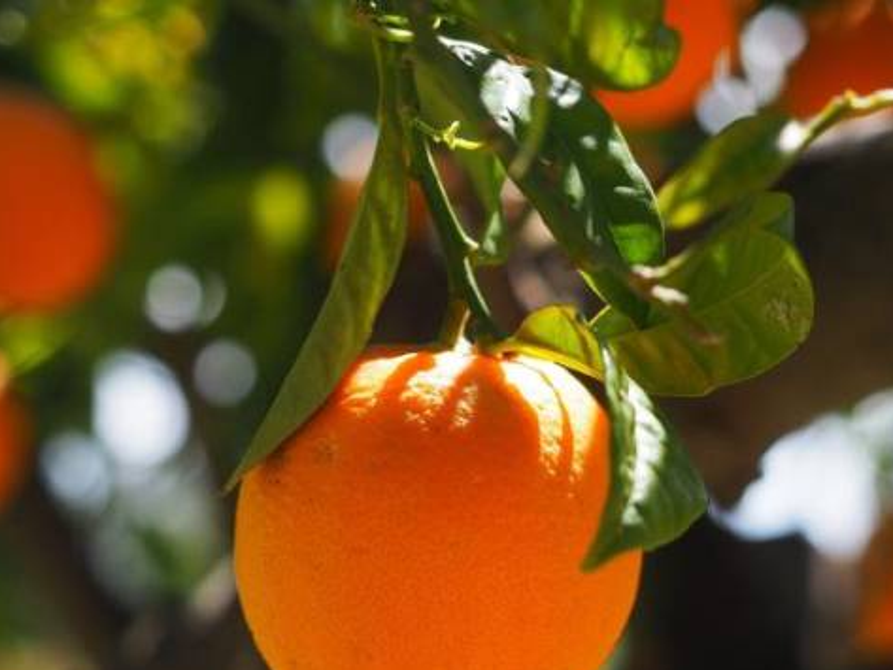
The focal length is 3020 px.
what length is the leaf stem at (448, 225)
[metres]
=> 0.048 m.
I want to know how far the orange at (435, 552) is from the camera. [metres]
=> 0.526 m.
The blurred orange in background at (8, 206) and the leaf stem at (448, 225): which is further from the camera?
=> The blurred orange in background.
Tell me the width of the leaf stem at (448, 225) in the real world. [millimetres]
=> 5 mm.
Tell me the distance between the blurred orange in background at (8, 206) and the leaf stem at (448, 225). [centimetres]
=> 52.2 cm.
